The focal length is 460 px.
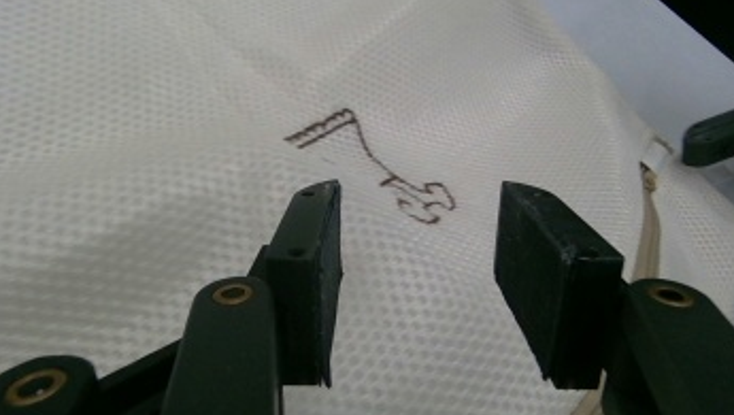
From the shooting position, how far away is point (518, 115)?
0.273 metres

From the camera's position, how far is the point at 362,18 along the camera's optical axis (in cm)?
26.3

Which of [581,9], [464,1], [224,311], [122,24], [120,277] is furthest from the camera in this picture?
[581,9]

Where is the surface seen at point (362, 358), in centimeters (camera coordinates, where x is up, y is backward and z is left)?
(-5.1, -15.5, 0.1)

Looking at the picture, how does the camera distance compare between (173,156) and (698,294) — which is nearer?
(698,294)

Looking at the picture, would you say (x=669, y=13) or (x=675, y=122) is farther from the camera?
(x=669, y=13)

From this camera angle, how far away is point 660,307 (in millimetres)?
68

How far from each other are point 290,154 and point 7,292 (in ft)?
0.336

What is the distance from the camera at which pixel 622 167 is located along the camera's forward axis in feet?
0.914

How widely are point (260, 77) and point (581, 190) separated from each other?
18.3 cm

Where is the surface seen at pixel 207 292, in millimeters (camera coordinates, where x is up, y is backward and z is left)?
(-14, -75, 26)

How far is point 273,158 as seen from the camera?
0.181 metres

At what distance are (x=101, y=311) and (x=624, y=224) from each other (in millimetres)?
253

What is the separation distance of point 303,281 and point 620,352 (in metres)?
0.052

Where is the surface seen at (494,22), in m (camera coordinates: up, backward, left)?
(0.119, -0.296, -0.082)

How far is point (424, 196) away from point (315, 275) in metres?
0.143

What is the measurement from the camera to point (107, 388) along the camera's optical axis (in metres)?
0.065

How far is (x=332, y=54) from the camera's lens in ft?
0.802

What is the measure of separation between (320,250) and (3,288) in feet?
0.379

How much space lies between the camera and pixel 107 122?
0.184m

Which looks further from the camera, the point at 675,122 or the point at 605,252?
the point at 675,122

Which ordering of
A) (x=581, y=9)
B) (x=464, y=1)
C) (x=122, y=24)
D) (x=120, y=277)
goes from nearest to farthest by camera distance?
(x=120, y=277), (x=122, y=24), (x=464, y=1), (x=581, y=9)

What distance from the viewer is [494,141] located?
10.01 inches
